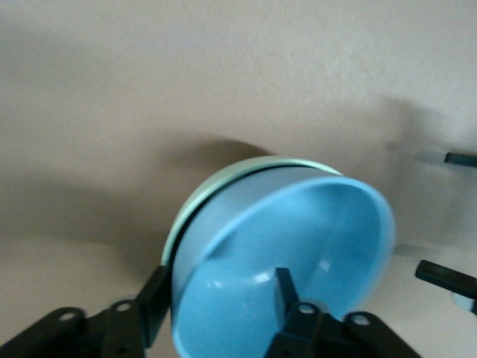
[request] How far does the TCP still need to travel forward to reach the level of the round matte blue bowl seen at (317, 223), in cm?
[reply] ~3.4 cm.
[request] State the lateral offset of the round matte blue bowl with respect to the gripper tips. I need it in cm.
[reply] Right 6.2 cm.
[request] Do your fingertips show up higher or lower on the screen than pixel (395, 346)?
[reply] Higher.
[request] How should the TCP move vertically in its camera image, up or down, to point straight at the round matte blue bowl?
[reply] Up.
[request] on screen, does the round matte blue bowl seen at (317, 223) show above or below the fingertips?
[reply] Above.
